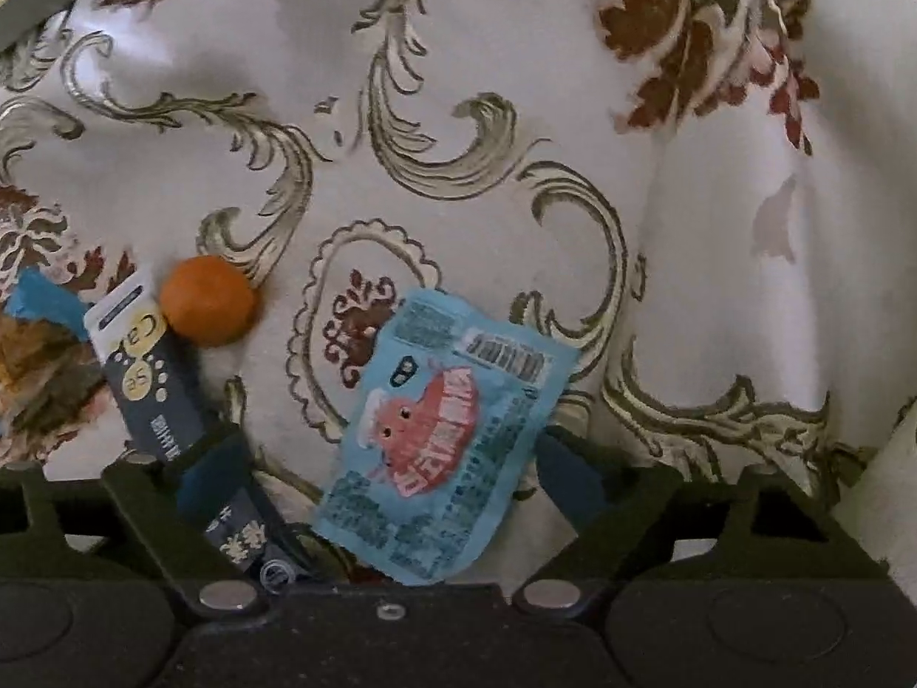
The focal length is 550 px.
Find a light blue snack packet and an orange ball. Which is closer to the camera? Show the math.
Light blue snack packet: pixel (460, 388), depth ≈ 17.0 cm
Orange ball: pixel (206, 298), depth ≈ 20.8 cm
Depths: 17.0 < 20.8
Closer: light blue snack packet
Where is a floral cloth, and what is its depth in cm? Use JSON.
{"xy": [625, 71], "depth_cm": 17.3}
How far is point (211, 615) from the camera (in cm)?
5.2
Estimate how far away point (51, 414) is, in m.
0.229
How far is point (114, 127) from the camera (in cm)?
24.0
